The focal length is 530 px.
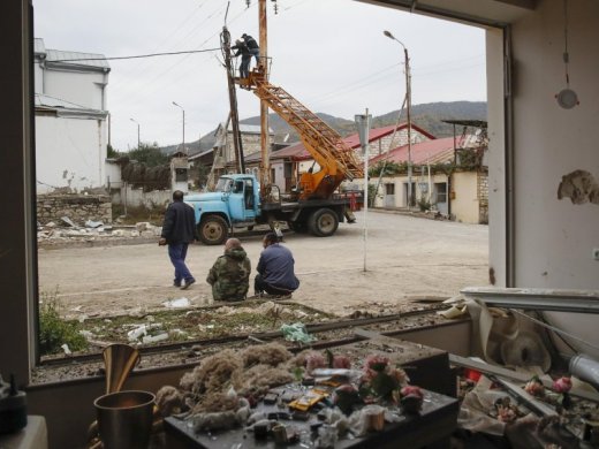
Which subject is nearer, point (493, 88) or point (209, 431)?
point (209, 431)

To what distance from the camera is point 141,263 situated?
11246 mm

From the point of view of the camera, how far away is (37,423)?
2.14 meters

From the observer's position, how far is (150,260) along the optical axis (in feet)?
37.9

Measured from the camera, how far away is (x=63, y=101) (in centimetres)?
1891

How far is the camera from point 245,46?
15654mm

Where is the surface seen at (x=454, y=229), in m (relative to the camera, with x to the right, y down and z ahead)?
(5.36, 0.18, 18.21)

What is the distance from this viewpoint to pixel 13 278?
265 cm

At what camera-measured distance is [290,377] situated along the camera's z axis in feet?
8.73

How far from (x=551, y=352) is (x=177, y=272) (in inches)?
215

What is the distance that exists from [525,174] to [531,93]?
0.69 metres

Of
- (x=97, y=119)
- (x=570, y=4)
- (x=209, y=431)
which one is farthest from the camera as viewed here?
(x=97, y=119)

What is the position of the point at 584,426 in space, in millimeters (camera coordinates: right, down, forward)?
(1555, 1103, 2873)

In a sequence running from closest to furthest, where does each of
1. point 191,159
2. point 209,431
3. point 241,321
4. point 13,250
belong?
point 209,431 → point 13,250 → point 241,321 → point 191,159

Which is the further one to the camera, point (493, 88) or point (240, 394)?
point (493, 88)

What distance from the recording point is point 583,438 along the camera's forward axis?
112 inches

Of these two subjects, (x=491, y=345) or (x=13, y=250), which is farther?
(x=491, y=345)

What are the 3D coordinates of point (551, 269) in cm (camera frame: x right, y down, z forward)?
(211, 38, 442)

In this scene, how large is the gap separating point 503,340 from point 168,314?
10.8 ft

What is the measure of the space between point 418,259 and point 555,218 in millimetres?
7276

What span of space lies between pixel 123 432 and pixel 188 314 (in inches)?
114

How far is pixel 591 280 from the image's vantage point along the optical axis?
4.11 m

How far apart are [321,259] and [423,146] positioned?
20.4m
